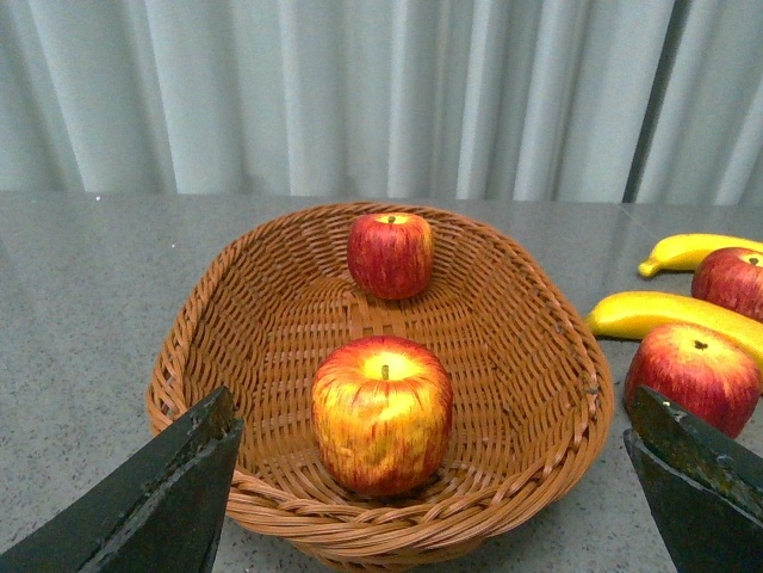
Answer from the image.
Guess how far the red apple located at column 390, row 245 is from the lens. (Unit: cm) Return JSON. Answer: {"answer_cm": 35.8}
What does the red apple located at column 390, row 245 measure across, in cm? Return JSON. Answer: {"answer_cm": 6.8}
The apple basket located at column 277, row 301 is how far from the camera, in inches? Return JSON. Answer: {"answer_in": 15.4}
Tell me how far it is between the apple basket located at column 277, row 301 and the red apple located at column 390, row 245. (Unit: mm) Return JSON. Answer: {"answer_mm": 107}
